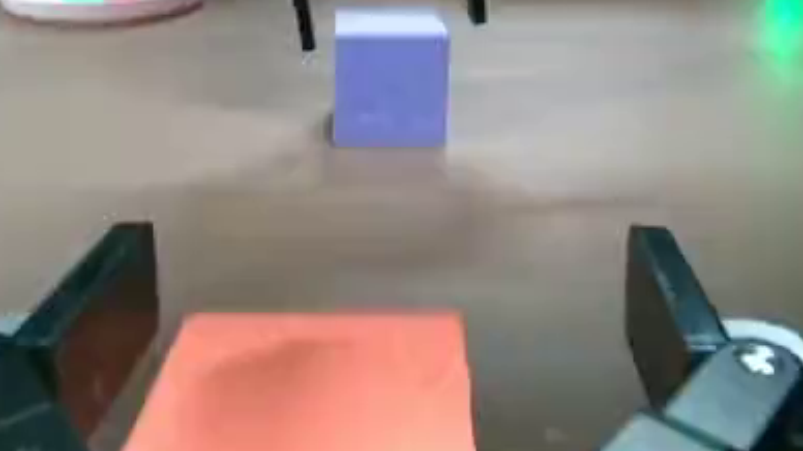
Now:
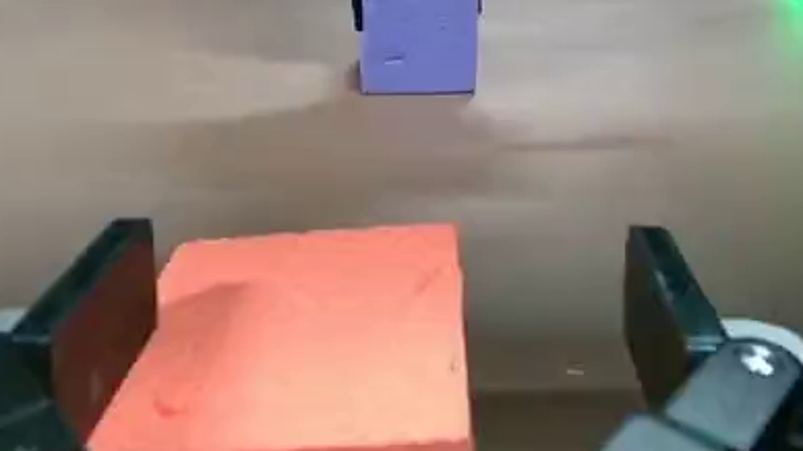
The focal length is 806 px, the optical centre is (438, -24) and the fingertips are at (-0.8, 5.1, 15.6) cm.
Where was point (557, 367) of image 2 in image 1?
[540, 431]
